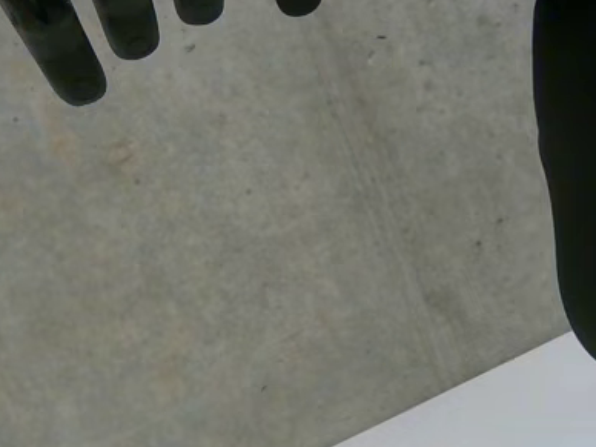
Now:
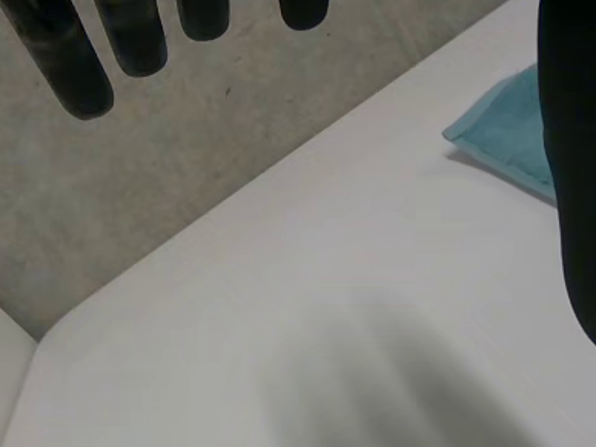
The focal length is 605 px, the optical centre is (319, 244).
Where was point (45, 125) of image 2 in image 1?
[85, 391]
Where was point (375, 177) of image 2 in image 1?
out of view
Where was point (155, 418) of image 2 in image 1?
out of view
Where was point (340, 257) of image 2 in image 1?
out of view
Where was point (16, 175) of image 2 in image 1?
[43, 434]
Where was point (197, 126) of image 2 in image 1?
[227, 416]
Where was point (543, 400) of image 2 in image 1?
out of view
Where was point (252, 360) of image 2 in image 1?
out of view
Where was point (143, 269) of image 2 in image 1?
out of view
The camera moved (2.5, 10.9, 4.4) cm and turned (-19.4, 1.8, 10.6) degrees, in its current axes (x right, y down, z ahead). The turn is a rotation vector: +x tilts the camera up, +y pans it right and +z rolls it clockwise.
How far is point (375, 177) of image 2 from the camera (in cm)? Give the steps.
Same point in image 1: out of view, so can't triangulate
Depth by eye: about 51.4 cm
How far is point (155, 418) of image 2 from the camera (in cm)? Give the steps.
Same point in image 1: out of view, so can't triangulate
Depth by eye: about 40.8 cm
